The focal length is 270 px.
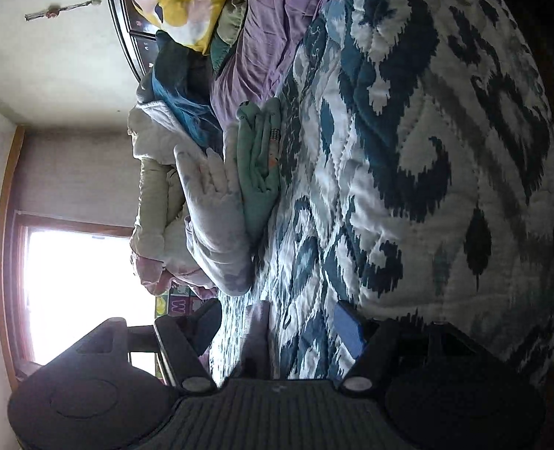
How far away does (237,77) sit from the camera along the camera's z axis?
442mm

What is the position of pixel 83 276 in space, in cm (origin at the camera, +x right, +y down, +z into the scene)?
(-153.4, 38.4, 175.9)

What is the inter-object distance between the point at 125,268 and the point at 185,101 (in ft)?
5.464

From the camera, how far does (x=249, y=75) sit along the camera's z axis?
16.32 inches

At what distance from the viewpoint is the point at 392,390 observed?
5.0 centimetres

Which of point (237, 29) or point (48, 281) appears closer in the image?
point (237, 29)

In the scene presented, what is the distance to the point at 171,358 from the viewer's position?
62 millimetres

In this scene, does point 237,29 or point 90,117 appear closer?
point 237,29

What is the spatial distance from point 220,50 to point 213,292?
1.124 m

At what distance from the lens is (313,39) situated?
0.209 meters

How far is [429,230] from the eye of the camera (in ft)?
0.295

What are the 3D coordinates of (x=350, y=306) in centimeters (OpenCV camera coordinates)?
(3.3, 3.6, 11.5)

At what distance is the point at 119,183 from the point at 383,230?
2.120 m

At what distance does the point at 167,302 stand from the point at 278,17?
1898 mm

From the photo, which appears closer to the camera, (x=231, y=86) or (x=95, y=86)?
(x=231, y=86)

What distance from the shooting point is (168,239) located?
0.923 metres

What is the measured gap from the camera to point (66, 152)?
1708 millimetres
